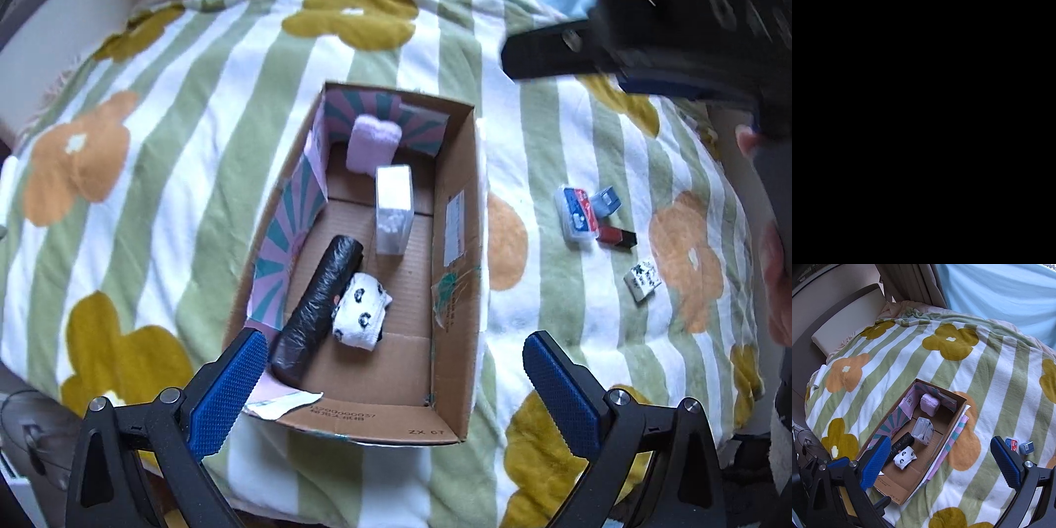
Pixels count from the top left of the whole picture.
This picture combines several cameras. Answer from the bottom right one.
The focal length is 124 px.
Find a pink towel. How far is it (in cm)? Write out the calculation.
Pixel: (929, 404)
Edge pixels: (920, 399), (937, 410)
Apparent span = √((937 - 920)² + (410 - 399)²) = 20 px
True span ≈ 5.8 cm
Distance = focal length · true span / apparent span = 124 · 5.8 / 20 = 36.0 cm
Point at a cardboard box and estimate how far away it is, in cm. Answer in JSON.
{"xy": [939, 447], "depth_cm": 25.7}
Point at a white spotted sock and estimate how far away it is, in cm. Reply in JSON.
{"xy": [904, 457], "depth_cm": 30.5}
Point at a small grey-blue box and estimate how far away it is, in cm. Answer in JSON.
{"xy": [1027, 447], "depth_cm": 28.9}
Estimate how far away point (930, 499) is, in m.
0.261
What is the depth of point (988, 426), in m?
0.367
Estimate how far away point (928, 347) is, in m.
0.502
